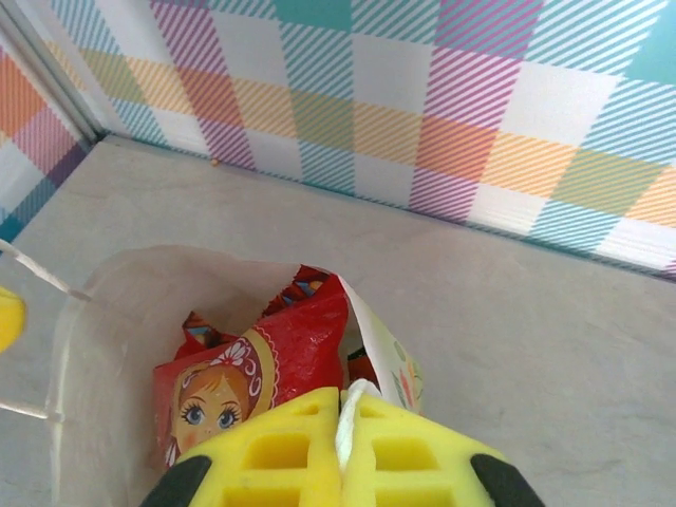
- How far into the scene is the point at <492, 145>, counting from the camera? Use inches.
- 19.3 inches
- How far into the scene is the point at <35, 86>, counting from the camera? Use inches.
- 26.3 inches
- How far into the scene is the point at <262, 190>, counting from the camera? Use inches.
- 26.1 inches
